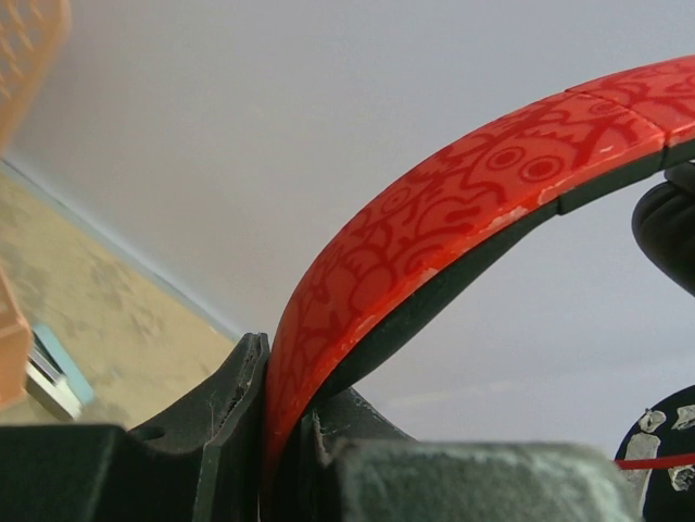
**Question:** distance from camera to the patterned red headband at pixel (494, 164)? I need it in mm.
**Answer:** 75 millimeters

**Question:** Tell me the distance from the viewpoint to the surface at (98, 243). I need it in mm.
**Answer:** 577 millimeters

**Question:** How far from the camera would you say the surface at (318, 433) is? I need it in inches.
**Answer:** 3.0 inches

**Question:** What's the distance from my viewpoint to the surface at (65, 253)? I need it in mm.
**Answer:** 530 millimeters

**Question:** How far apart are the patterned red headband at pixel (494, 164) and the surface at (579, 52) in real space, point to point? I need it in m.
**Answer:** 0.418 meters

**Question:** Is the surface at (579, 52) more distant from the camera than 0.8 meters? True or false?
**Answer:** False

